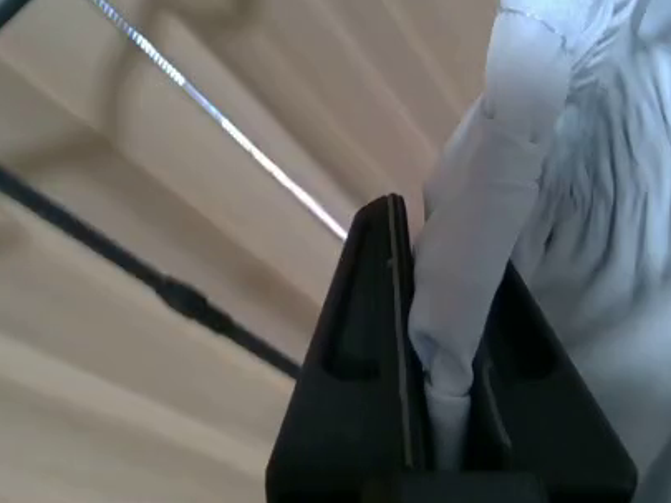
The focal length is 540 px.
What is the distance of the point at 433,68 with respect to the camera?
0.800 metres

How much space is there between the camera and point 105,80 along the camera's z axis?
2.129 ft

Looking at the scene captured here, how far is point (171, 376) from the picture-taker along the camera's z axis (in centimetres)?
94.4

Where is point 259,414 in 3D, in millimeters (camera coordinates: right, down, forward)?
(-153, 325, 1095)

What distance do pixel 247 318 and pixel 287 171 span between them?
0.304m

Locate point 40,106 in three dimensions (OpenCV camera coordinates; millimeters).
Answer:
(-352, -174, 660)

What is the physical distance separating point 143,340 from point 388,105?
53.5 centimetres

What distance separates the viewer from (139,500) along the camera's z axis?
107.4 centimetres

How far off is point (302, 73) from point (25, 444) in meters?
0.728

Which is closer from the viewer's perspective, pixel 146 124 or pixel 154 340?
pixel 146 124

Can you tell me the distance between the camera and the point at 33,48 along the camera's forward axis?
61.3 cm

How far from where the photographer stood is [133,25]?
0.593m

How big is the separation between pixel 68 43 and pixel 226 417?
712 mm

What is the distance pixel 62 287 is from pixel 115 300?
76 mm

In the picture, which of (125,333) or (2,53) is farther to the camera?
(125,333)

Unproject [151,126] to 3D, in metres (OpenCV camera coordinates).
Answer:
(-0.235, -0.160, 0.700)

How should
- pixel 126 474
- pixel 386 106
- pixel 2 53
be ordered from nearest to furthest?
pixel 2 53 → pixel 386 106 → pixel 126 474

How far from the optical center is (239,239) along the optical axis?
2.840ft

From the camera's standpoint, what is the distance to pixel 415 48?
77.6 cm

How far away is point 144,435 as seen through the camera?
996mm

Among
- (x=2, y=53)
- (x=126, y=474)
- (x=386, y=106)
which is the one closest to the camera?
(x=2, y=53)

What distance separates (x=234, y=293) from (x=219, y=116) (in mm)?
330

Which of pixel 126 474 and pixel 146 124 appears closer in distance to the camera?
pixel 146 124
